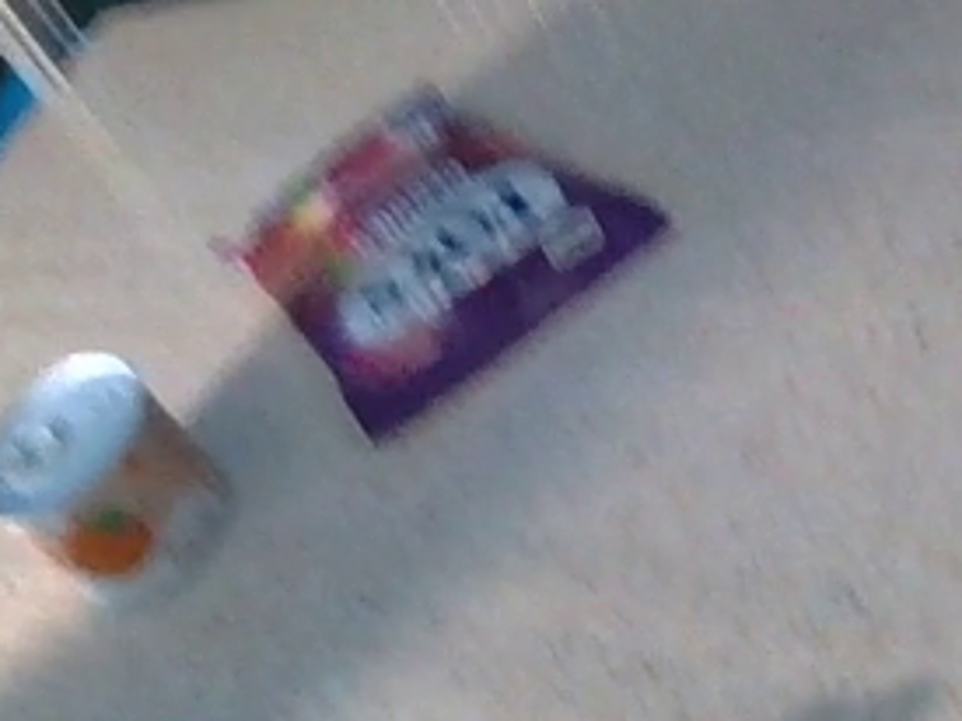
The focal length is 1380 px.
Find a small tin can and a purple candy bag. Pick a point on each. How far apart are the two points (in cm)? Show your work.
Small tin can: pixel (89, 463), depth ≈ 48.3 cm
Purple candy bag: pixel (432, 243), depth ≈ 51.4 cm
Difference across the image ≈ 14.7 cm
Depth difference = 51.4 - 48.3 = 3.1 cm
Straight-line distance = √(difference across the image² + depth difference²) = √(14.7² + 3.1²) = 15.0 cm
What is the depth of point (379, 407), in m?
0.50
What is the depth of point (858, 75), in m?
0.51
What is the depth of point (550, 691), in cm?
40.6
